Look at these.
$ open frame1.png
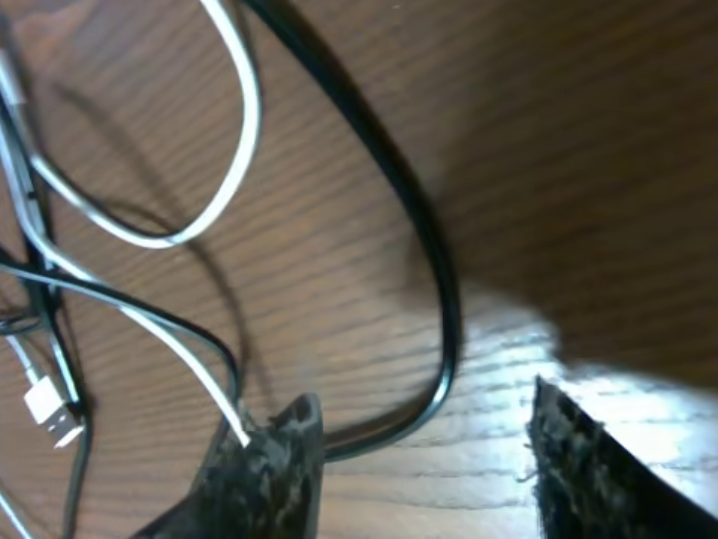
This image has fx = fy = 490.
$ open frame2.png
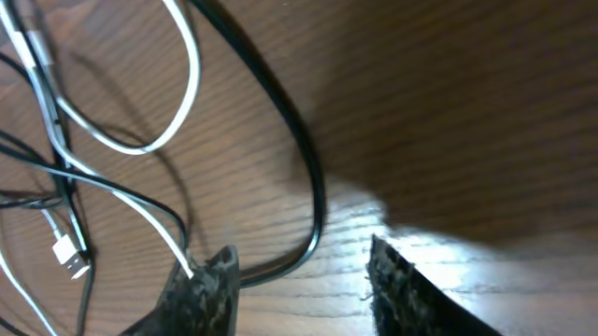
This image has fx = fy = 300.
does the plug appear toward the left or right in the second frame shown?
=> left
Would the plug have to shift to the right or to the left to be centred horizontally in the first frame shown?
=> right
